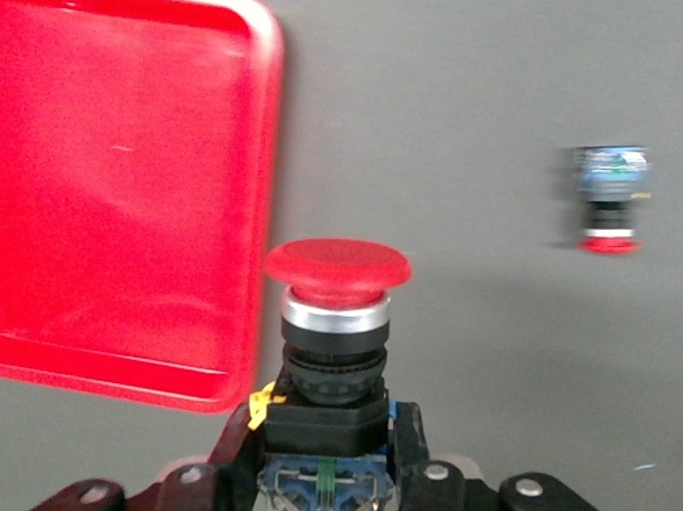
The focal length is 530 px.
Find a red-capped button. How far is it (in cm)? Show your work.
Pixel: (335, 273)
Opposite edges: (270, 274), (410, 274)
Apparent size = 410 − 270 = 140 px
Real size ≈ 3.7 cm
Distance from the camera = focal length × real size ÷ apparent size = 530 × 3.7 ÷ 140 = 14.0 cm
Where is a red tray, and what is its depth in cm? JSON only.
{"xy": [102, 106], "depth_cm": 41.5}
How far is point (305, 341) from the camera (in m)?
0.134
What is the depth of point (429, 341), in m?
0.443
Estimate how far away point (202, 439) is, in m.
0.487
